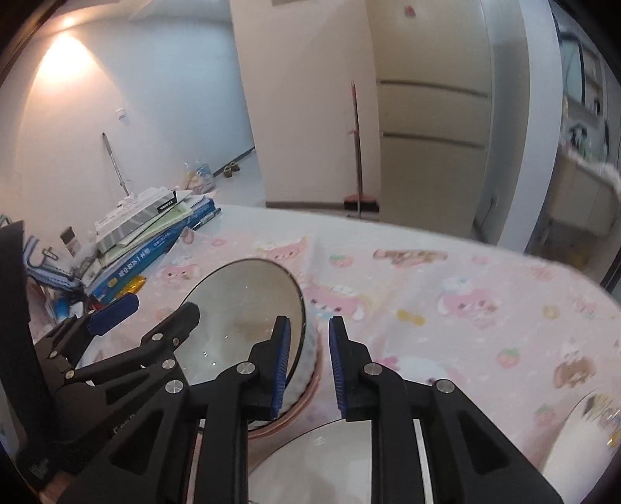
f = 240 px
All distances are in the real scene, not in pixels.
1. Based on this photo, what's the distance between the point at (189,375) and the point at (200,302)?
It's about 5.4 centimetres.
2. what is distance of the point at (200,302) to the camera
15.5 centimetres.
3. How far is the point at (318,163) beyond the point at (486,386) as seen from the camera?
By about 135.3 centimetres.
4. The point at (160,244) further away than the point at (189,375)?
Yes
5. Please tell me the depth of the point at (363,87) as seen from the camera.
96.2 centimetres from the camera.
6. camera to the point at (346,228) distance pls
About 35.4 centimetres.
